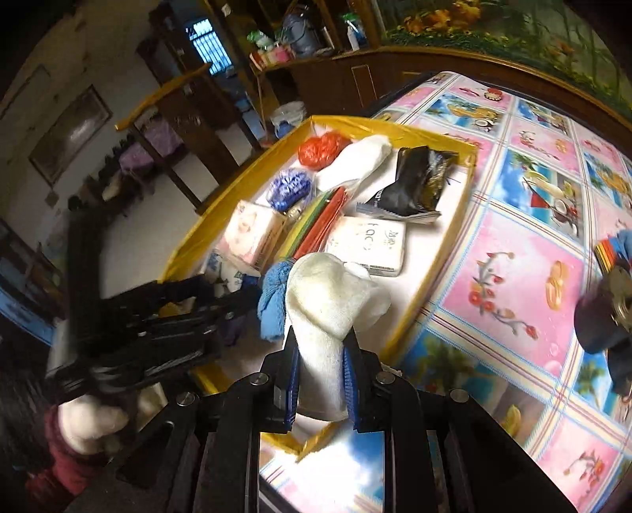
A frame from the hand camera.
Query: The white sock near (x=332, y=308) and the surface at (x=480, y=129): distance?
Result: ~384 mm
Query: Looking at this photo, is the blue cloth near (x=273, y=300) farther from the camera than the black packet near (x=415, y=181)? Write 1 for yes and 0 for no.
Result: 0
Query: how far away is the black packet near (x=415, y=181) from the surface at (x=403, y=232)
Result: ~52 mm
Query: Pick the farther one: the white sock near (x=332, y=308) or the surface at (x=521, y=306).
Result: the surface at (x=521, y=306)
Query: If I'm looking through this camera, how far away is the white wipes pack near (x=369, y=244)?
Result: ~195 mm
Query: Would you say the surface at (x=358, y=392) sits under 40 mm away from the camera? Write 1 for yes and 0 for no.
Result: 0
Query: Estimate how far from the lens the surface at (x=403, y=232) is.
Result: ~192 mm
